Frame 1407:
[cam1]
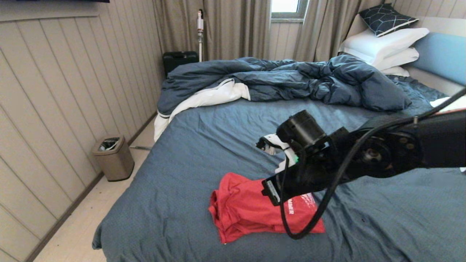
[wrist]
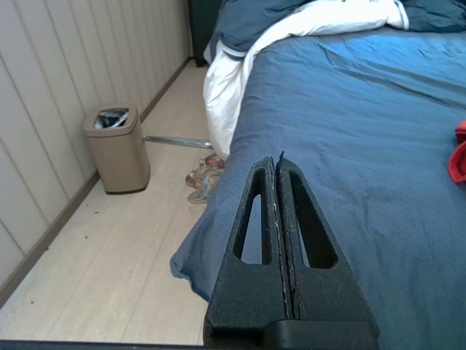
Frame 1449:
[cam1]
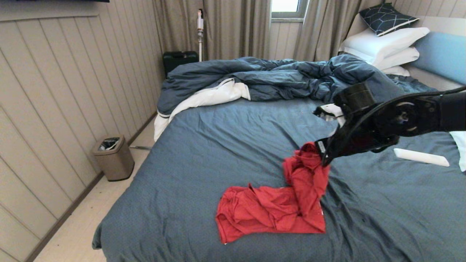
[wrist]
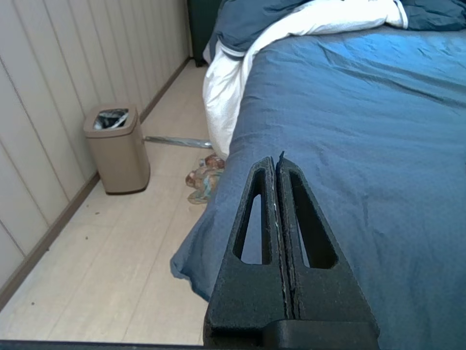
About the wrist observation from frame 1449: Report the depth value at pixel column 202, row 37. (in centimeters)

194.6 cm

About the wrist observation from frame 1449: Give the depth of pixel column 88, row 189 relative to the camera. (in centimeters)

117.4 cm

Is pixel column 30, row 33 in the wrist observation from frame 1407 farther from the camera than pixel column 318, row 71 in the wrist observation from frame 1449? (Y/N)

Y

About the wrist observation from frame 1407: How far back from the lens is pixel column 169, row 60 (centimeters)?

180.2 cm

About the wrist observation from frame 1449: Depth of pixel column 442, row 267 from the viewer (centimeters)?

35.6 cm

